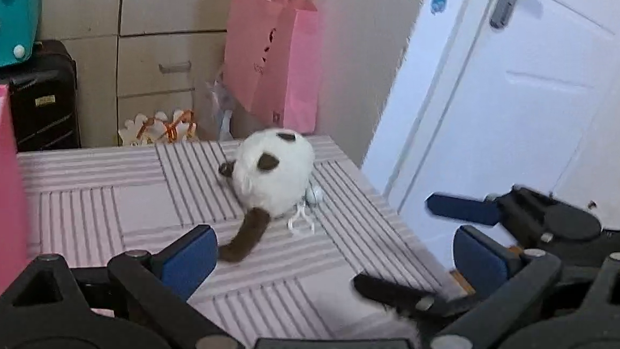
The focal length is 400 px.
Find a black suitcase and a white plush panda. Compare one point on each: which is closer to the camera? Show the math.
Black suitcase: pixel (42, 84), depth ≈ 65.9 cm
White plush panda: pixel (271, 169), depth ≈ 33.3 cm
Compare the depths: 33.3 < 65.9
Answer: white plush panda
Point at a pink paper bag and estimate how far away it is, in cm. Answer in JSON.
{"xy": [273, 41], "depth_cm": 80.0}
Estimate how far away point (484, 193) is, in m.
1.020
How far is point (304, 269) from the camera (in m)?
0.320
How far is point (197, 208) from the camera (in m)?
0.340
